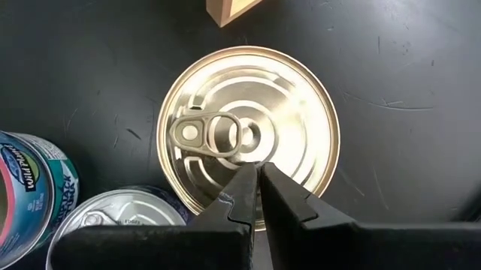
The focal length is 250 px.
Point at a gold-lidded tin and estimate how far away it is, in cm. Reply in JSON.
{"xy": [248, 112], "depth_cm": 11.3}
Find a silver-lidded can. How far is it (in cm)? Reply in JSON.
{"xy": [128, 206], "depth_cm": 15.0}
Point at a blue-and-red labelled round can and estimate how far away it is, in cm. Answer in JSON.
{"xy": [25, 180], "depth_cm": 12.6}
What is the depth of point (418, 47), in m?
0.22
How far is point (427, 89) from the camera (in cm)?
21.3
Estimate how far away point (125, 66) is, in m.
0.19
